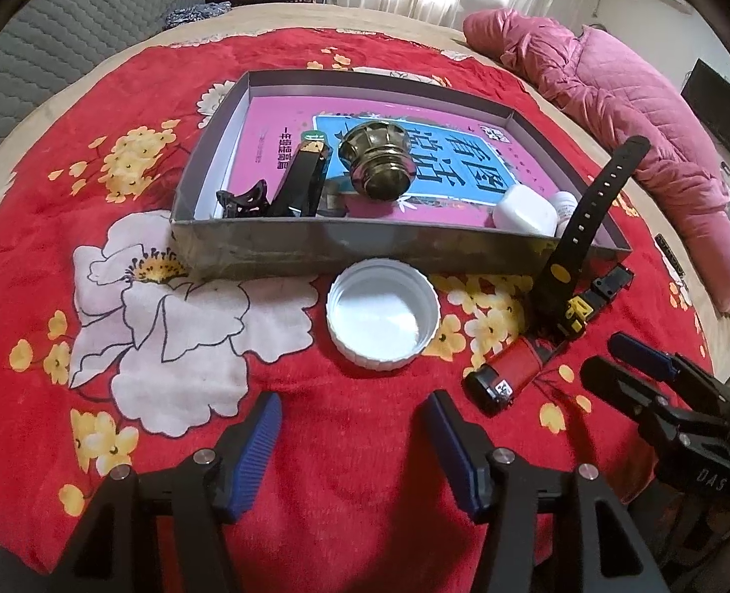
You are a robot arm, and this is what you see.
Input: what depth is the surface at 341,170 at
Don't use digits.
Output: nineteen centimetres
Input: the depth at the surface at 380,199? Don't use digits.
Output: seventeen centimetres
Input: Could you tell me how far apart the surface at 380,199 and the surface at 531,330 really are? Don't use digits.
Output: eleven centimetres
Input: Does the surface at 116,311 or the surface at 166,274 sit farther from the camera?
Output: the surface at 166,274
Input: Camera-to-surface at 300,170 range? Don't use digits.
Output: fourteen centimetres
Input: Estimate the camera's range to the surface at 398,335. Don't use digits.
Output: thirteen centimetres
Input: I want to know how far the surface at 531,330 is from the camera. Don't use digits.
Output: fifteen centimetres
